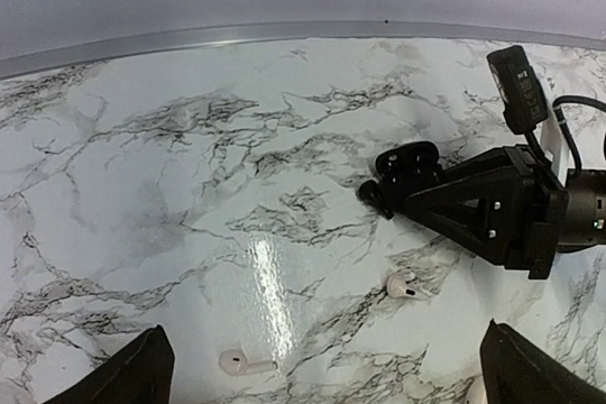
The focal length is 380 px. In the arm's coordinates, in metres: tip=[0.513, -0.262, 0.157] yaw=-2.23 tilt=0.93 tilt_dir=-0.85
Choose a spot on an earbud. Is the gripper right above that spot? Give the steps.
Earbud: pixel (232, 361)
Spot straight below the gripper: (272, 345)
Gap right in the image ≈ -0.025 m
Gap up in the image ≈ -0.012 m
Image right, in the arm's axes = (cos(yaw), sin(yaw)) = (cos(-2.23), sin(-2.23)) = (-0.612, -0.790)
Image up, in the arm's axes = (-sin(yaw), cos(yaw)) = (0.790, -0.612)
Move = gap right * image right + gap up * image up = -0.025 * (-0.612, -0.790) + (-0.012) * (0.790, -0.612) = (0.006, 0.027) m
Goal = tip + move = (0.513, -0.262) + (0.006, 0.027) = (0.519, -0.235) m
Length of the move = sqrt(0.006^2 + 0.027^2) = 0.028 m
Lined up (within 0.02 m)? 0.028 >= 0.02, so no
